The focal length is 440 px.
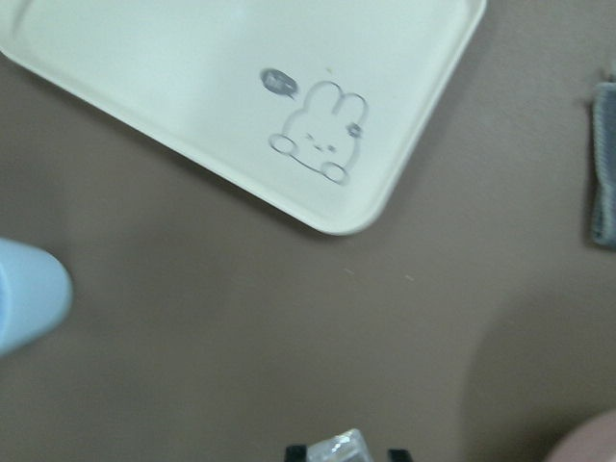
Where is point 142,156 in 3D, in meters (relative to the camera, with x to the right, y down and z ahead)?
(-0.123, -0.054, 0.330)

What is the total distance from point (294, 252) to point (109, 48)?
208mm

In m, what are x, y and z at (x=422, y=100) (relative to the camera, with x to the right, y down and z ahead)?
(0.083, -0.095, 0.327)

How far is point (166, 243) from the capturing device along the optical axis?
32.5 cm

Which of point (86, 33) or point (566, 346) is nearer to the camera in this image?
point (566, 346)

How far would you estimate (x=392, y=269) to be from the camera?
0.32 metres

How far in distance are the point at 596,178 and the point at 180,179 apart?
0.30m

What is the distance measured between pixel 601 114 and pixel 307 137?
215 mm

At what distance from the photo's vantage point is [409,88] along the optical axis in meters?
0.33

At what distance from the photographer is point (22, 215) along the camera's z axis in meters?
0.33

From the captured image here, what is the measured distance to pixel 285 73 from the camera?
1.087 ft

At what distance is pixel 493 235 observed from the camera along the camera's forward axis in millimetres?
320

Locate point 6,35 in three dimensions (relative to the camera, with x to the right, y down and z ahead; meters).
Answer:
(-0.231, -0.149, 0.337)

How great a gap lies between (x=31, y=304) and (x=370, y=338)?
21.8cm

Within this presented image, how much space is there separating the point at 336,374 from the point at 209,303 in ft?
0.34

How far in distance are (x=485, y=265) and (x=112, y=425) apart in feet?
0.95

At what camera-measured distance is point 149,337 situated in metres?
0.32

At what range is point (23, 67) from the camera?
13.29 inches

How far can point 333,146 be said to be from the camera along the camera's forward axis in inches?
12.83

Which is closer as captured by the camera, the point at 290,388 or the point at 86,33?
the point at 290,388
